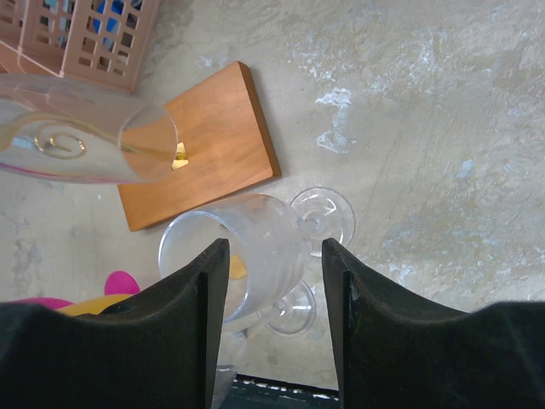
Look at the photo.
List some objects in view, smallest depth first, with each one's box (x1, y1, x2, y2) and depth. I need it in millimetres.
wooden cutting board: [118, 61, 281, 231], 340 mm
pink plastic basket: [0, 0, 160, 92], 362 mm
pink plastic object: [104, 271, 141, 296], 460 mm

